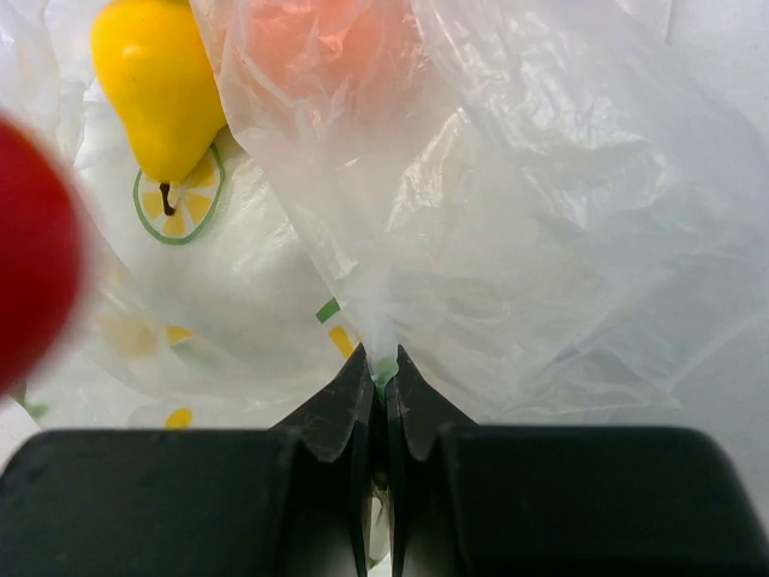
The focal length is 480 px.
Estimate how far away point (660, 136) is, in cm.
17.9
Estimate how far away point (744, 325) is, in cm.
16.6
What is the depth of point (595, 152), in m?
0.187
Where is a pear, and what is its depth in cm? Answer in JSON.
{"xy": [156, 84], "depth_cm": 21.5}
